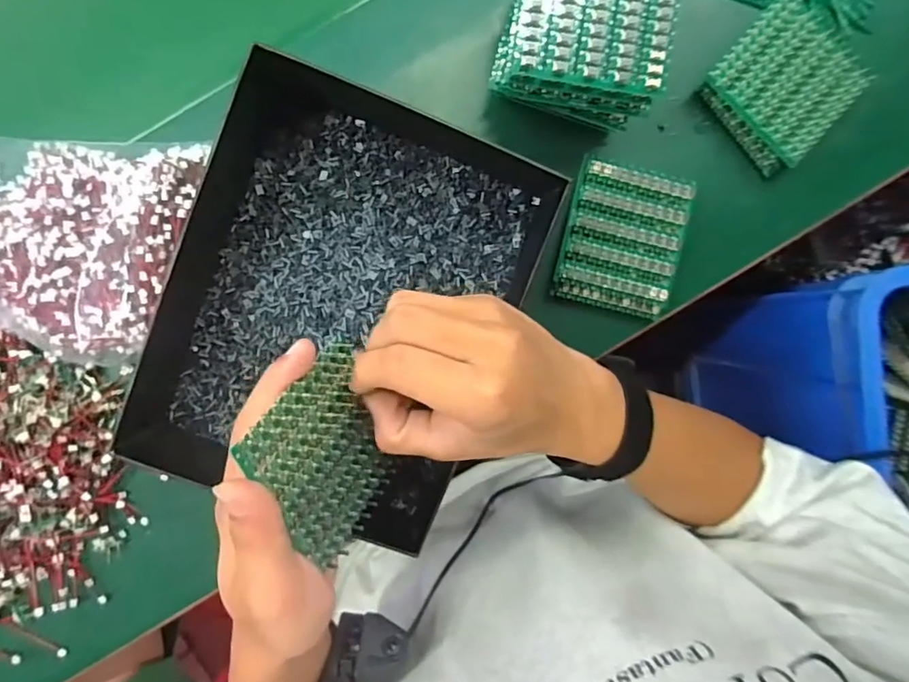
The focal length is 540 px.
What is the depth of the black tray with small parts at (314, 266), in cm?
34.3
